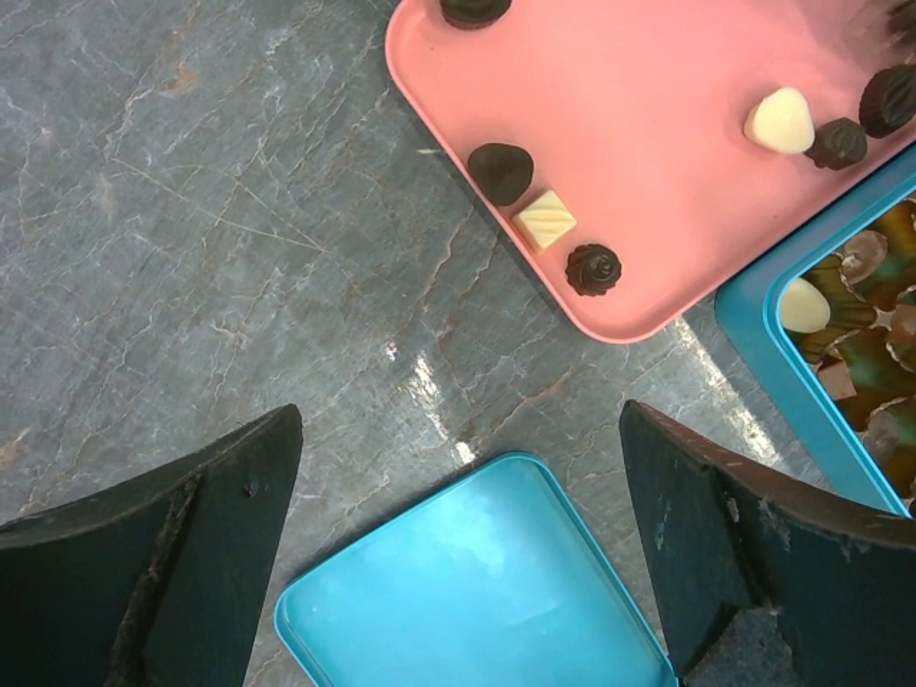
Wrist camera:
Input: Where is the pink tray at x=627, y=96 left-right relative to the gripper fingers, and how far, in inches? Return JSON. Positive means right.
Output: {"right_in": 3.5}
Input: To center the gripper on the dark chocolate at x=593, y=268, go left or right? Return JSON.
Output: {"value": "right"}
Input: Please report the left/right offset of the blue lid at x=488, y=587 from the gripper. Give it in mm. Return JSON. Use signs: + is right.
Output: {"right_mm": 15}
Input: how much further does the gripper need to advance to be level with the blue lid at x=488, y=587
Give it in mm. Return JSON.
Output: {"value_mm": 20}
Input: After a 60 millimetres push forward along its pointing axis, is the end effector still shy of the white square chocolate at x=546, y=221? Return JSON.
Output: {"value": true}
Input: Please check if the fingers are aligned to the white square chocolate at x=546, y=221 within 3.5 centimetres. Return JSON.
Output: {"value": false}
